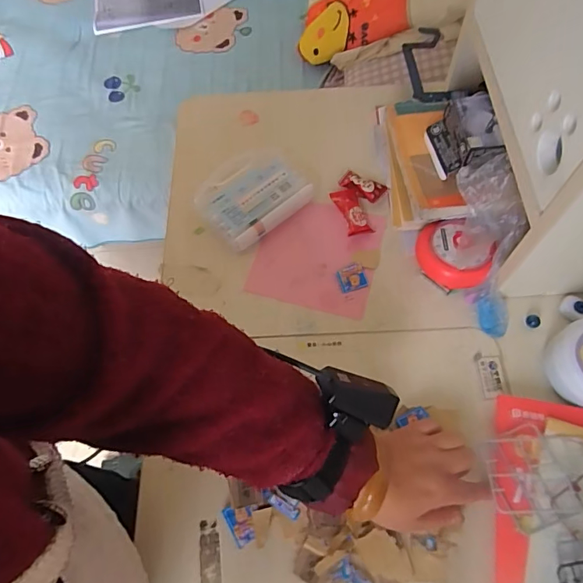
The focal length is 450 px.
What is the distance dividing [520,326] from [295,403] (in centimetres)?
32.9

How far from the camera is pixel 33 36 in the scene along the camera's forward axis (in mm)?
1173

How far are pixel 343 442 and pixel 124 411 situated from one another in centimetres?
18.0

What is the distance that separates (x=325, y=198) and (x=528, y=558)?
0.44m

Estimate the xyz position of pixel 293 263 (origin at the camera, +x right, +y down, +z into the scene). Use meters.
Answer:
(0.003, -0.036, 0.571)

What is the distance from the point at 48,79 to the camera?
45.10 inches

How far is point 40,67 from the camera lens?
1152 mm

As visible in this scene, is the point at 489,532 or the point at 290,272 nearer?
the point at 489,532

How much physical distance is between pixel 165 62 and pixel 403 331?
38.72 inches

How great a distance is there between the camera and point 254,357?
0.32 metres

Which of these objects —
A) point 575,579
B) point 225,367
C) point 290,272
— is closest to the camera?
point 225,367

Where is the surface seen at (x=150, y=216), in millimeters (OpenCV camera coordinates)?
(-323, -173, 1044)

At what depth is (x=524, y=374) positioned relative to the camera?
504 mm

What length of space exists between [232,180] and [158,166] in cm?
50.2

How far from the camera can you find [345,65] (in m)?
1.02

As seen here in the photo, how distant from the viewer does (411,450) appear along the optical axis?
16.89 inches

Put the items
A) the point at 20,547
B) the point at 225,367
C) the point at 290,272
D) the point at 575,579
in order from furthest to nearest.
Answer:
the point at 290,272 → the point at 575,579 → the point at 225,367 → the point at 20,547

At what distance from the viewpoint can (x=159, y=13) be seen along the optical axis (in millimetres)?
1202

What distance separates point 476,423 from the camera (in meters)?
0.48

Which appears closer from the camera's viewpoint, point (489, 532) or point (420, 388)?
point (489, 532)

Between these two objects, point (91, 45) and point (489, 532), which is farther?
point (91, 45)

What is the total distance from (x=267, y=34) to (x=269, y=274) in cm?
87.4

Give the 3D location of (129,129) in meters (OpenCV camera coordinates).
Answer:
(-0.379, -0.381, 1.059)
